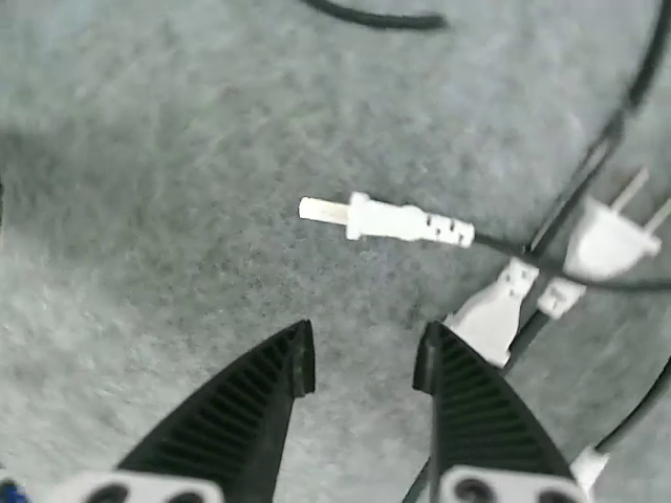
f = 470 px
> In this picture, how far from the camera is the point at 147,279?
Estimated at 0.183 m.
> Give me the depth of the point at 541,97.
Maybe 0.149 m.
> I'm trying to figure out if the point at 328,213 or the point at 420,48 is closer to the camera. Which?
The point at 420,48 is nearer the lens.
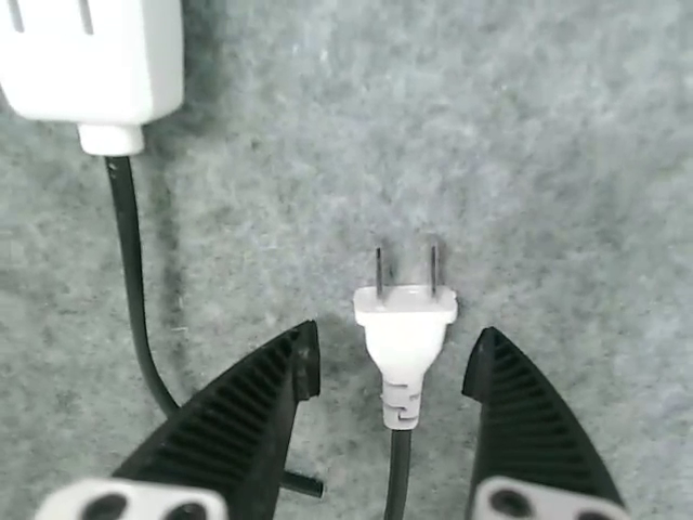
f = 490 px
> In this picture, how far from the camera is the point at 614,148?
Estimated at 0.108 m.
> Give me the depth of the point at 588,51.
Maybe 0.099 m.
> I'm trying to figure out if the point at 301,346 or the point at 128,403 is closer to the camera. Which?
The point at 301,346 is nearer the lens.
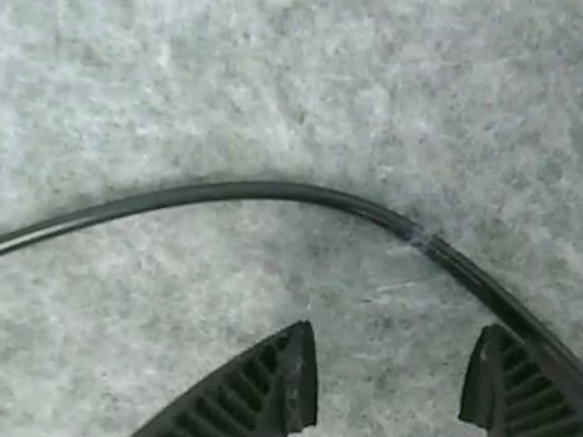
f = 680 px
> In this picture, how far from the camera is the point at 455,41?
Estimated at 0.122 m.
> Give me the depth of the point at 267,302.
Maybe 0.129 m.
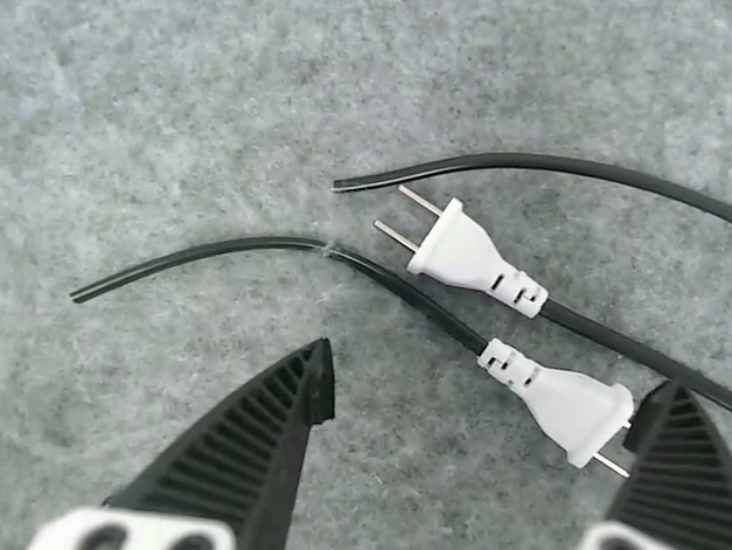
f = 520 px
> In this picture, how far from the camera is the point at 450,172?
Estimated at 0.157 m.
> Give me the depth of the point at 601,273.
Maybe 0.160 m.
